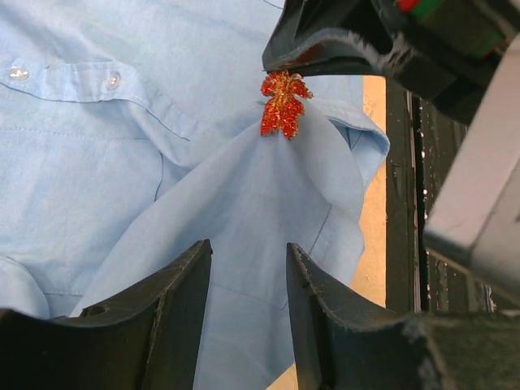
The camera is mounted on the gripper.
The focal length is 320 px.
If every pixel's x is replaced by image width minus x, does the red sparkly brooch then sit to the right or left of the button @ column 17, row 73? left
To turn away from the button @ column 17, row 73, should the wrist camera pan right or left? right
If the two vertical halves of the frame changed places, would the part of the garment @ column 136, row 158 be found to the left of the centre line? no
